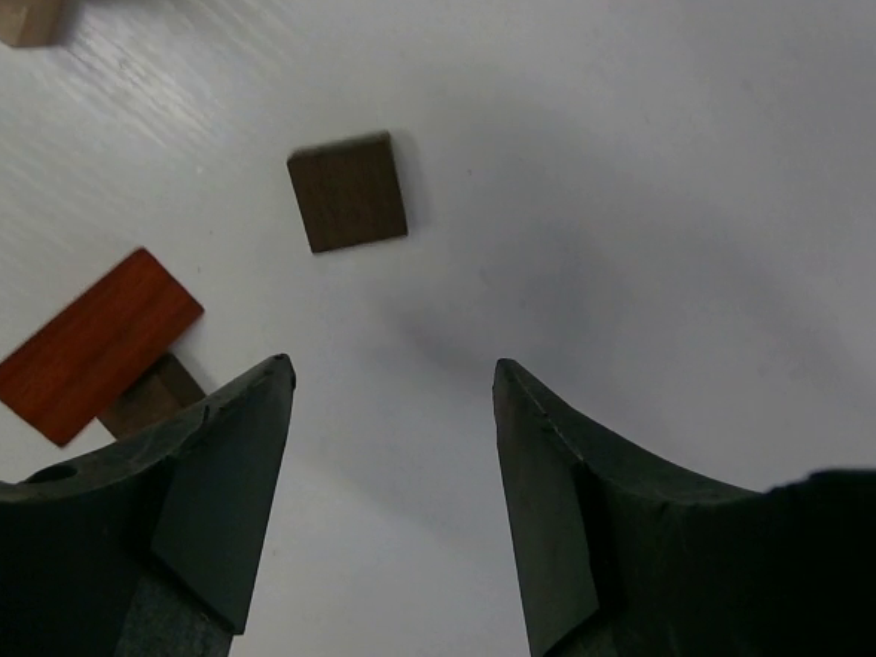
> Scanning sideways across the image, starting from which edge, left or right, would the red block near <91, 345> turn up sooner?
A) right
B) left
B
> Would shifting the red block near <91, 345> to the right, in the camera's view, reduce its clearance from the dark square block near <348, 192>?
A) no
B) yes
B
